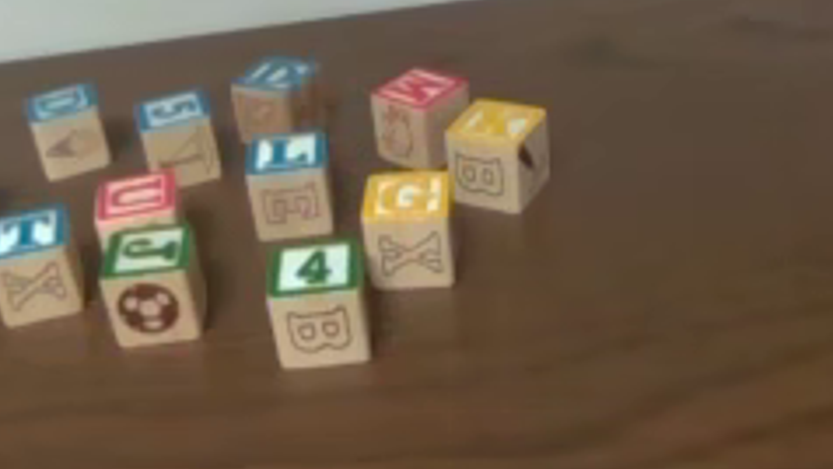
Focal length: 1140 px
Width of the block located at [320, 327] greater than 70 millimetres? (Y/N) N.
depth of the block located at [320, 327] 370 millimetres.
